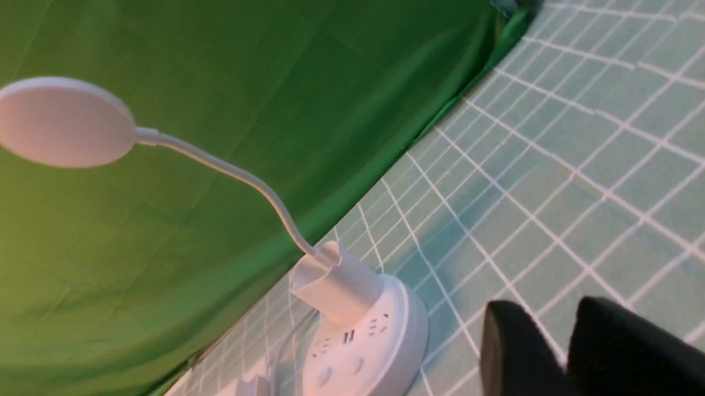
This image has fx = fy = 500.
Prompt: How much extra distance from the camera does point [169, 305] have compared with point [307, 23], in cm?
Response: 14.3

